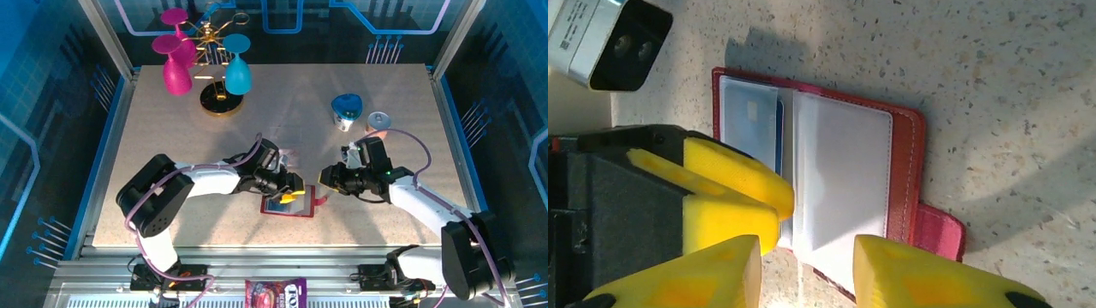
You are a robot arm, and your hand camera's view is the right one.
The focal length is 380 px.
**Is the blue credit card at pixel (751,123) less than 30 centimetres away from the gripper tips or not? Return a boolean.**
True

